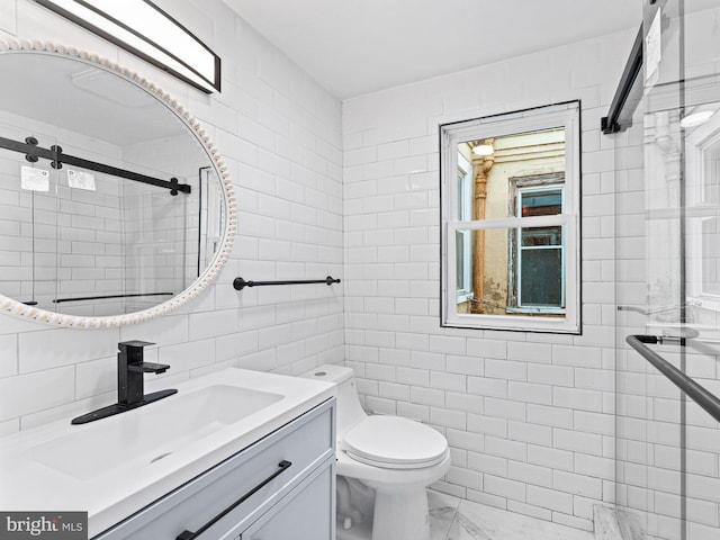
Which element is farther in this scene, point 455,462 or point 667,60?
point 455,462

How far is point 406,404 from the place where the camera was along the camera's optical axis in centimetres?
234

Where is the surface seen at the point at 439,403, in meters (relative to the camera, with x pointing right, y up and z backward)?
(0.48, -0.80, -2.25)

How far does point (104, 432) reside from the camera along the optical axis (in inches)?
40.2

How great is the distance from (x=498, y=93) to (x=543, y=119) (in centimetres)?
29

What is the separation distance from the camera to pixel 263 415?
41.5 inches

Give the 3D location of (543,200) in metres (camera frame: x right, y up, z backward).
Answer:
(1.05, 0.40, -2.15)

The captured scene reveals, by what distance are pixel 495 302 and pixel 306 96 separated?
1670mm

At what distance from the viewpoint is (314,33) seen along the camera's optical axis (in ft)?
6.08

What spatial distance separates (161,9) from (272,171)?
2.50ft

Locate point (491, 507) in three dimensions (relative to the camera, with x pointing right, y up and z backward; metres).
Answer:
(0.73, -1.32, -2.09)

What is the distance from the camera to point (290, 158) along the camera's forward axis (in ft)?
6.73

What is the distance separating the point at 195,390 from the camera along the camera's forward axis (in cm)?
132

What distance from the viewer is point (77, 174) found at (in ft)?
3.60

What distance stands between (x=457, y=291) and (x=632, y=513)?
128 cm

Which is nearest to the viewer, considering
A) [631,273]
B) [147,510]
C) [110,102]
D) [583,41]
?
[147,510]

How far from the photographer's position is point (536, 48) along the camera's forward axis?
2.00 meters

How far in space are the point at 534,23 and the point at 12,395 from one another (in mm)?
2445

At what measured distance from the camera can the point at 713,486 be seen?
78 cm

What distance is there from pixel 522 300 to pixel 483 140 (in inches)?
39.8

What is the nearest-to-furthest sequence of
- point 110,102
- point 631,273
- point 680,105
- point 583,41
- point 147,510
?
point 147,510 → point 680,105 → point 110,102 → point 631,273 → point 583,41

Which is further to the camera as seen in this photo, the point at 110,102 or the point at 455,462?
the point at 455,462

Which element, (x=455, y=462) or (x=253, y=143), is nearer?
(x=253, y=143)
